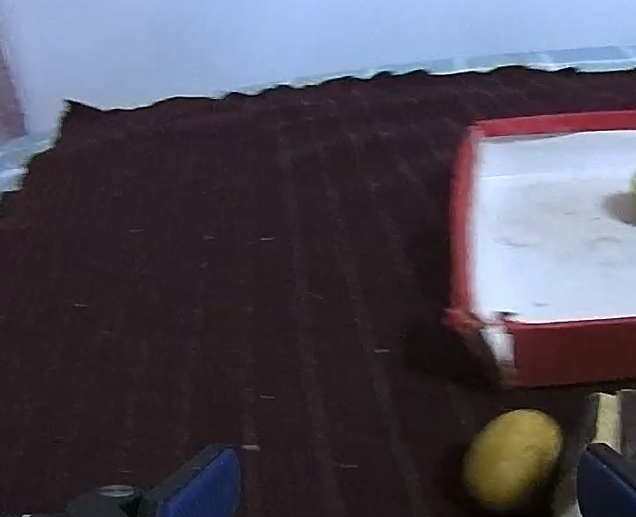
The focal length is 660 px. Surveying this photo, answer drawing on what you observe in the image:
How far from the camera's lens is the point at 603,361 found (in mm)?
204

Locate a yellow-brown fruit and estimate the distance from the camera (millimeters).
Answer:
(511,461), 169 millimeters

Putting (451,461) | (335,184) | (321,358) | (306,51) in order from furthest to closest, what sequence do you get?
1. (306,51)
2. (335,184)
3. (321,358)
4. (451,461)

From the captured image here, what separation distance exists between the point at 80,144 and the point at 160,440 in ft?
1.501

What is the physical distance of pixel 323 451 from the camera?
8.48 inches

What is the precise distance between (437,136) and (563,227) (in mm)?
165

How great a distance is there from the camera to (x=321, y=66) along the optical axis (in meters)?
0.965

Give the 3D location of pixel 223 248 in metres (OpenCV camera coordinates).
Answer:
(-0.053, -0.006, 0.364)

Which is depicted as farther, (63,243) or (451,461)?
(63,243)

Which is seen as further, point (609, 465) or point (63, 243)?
point (63, 243)

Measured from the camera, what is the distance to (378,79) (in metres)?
0.608

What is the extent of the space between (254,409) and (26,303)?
186 millimetres

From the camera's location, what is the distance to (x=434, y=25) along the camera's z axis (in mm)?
895

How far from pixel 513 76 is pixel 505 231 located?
0.963ft

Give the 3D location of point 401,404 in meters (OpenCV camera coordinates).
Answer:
(0.029, 0.051, 0.228)

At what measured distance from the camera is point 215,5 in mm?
956

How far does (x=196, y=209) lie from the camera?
417mm

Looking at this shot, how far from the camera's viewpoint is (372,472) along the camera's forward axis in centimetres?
20.3
